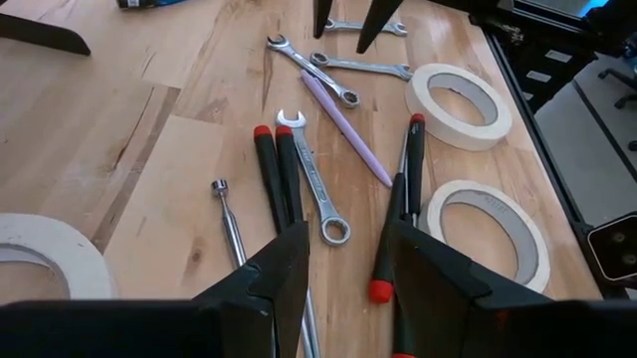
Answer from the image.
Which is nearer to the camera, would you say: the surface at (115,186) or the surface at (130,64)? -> the surface at (115,186)
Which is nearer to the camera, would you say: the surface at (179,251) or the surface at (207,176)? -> the surface at (179,251)
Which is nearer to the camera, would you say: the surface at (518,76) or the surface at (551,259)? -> the surface at (551,259)
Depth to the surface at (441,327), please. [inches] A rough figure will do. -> ~3 inches
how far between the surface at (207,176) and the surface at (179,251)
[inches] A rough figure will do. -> ~2 inches
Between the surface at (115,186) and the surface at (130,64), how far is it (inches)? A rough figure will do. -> ~5 inches
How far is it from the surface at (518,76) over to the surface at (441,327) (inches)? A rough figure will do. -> ~26 inches
